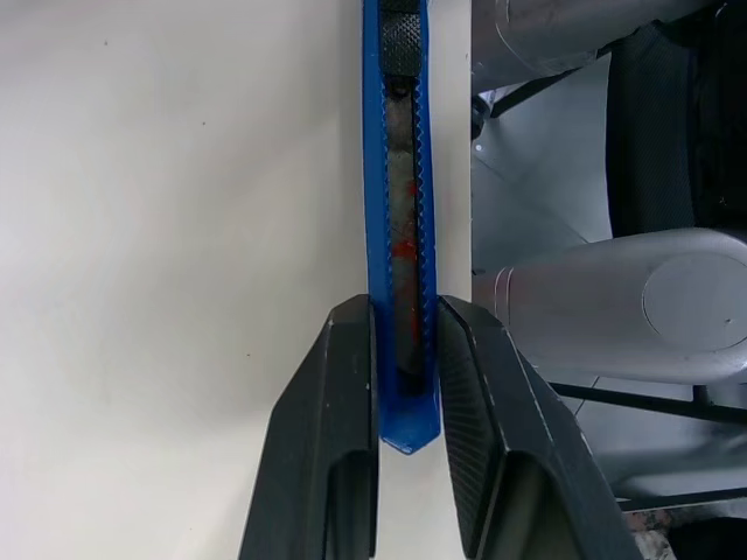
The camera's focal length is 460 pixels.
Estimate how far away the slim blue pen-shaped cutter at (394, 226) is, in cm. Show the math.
Actual size ≈ 1.4 cm
Opposite edges: (366, 227), (433, 225)
Size in the image = √((433 - 366)² + (227 - 225)²) = 67 px
Depth = focal length × actual size / size in the image = 460 × 1.4 / 67 = 9.6 cm
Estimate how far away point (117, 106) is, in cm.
11.4
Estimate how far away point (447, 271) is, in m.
0.113
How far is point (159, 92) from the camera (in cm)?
11.5
